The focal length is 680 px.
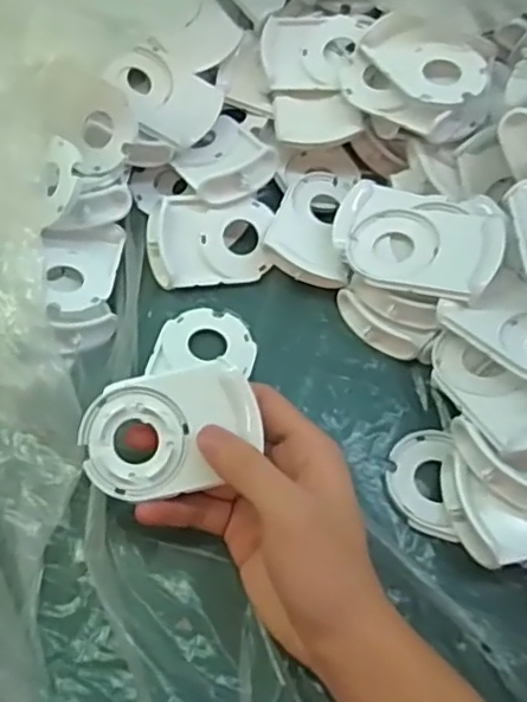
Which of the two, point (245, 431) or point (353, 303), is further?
point (353, 303)

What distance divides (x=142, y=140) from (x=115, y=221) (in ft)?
0.180

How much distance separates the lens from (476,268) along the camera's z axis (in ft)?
1.265

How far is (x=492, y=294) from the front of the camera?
0.392 m

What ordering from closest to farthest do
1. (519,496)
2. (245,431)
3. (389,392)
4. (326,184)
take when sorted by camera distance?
(245,431), (519,496), (389,392), (326,184)

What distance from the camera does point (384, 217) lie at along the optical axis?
0.421 meters

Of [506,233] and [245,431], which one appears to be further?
[506,233]

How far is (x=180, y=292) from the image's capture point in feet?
1.391

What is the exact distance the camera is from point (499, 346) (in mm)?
368

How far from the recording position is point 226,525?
1.138ft

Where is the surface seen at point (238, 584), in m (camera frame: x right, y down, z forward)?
(-0.014, 0.113, 0.348)

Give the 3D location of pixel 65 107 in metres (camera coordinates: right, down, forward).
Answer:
(-0.126, -0.156, 0.409)

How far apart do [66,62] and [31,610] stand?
1.042 ft

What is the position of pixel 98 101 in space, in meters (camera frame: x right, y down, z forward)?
(-0.107, -0.164, 0.420)

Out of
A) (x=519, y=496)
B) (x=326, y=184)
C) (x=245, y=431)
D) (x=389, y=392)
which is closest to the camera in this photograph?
(x=245, y=431)

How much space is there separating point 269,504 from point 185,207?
0.671ft

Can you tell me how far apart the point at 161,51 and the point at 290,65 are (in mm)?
89

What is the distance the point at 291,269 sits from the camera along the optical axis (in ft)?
1.400

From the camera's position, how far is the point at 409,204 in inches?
16.74

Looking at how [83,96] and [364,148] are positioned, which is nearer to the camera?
[83,96]

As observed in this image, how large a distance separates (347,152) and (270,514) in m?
0.288

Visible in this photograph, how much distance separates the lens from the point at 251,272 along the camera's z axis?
0.431 meters

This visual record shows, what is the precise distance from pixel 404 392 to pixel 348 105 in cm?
19.3
